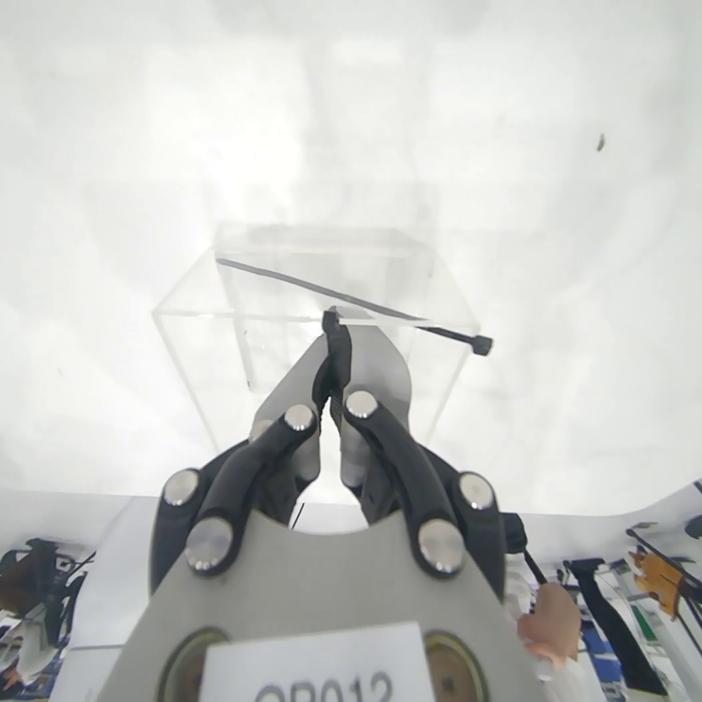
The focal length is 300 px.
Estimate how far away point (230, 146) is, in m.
0.09
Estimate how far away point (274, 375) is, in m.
0.16
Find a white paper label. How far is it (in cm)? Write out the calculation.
Position in the image: (377, 666)
Edges: (205, 664), (426, 664)
Span in the image = 426 - 205 = 221 px
Physical span ≈ 3.3 cm
Depth = focal length * physical span / span in the image = 300 * 3.3 / 221 = 4.5 cm
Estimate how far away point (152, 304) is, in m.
0.13
